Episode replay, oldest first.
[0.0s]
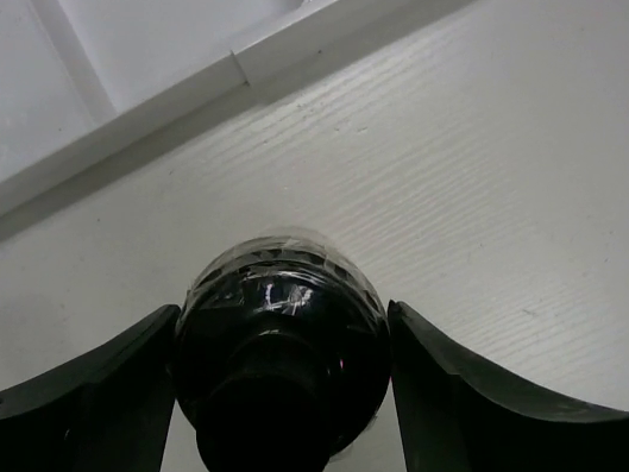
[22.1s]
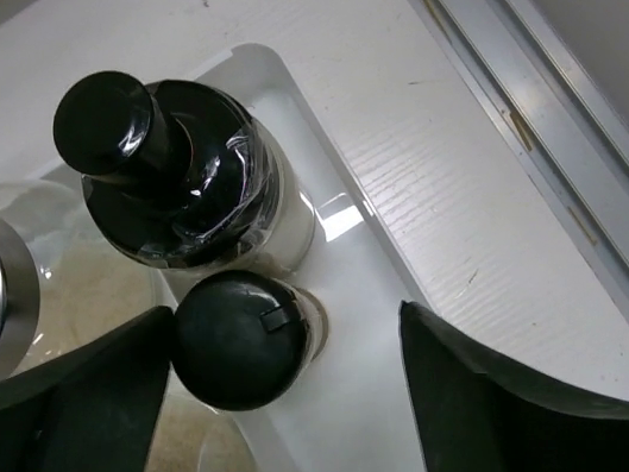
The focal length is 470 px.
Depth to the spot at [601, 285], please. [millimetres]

roughly 227 mm

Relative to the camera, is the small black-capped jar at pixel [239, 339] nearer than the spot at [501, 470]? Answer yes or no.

no

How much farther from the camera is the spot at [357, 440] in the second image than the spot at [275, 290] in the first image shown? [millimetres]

110 mm

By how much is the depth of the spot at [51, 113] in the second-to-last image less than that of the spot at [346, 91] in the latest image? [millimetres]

34 mm

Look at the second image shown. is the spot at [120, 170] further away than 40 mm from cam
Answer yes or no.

yes

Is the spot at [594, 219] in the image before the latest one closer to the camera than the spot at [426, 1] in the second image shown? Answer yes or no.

yes

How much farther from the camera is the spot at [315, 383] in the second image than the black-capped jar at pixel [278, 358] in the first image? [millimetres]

132 mm

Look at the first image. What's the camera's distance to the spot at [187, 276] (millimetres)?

roughly 220 mm

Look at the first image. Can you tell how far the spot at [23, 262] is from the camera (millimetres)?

roughly 220 mm

